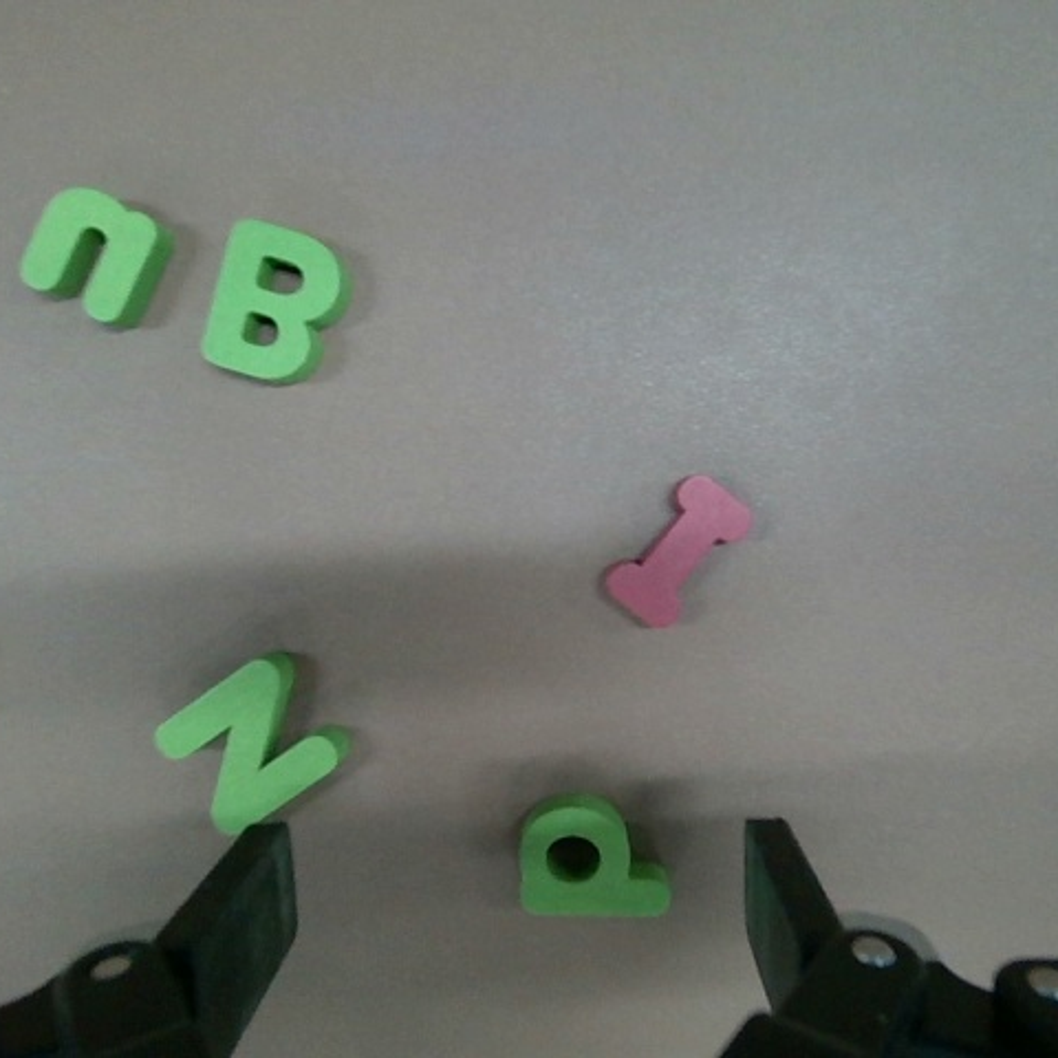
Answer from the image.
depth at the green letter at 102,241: 7.1 in.
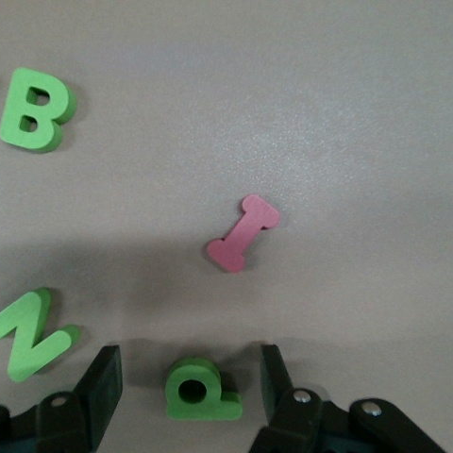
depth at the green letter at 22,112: 5.8 in.
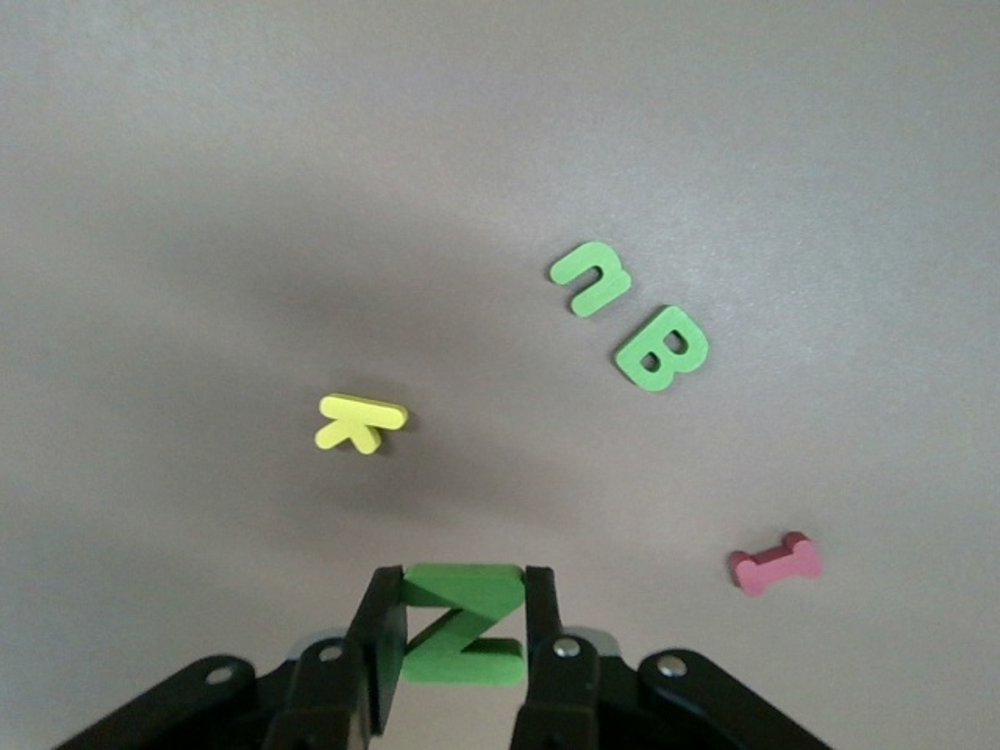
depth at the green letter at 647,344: 8.8 in.
